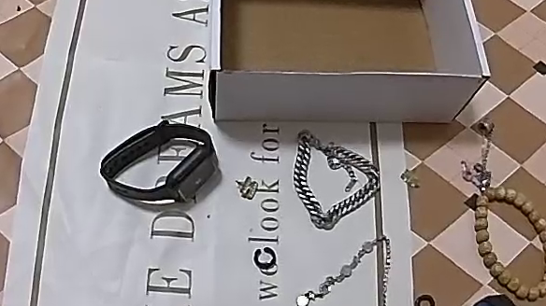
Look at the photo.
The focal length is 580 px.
true length of the black wristband: 79 millimeters
farther from viewpoint the black wristband vs the cardboard box: the cardboard box
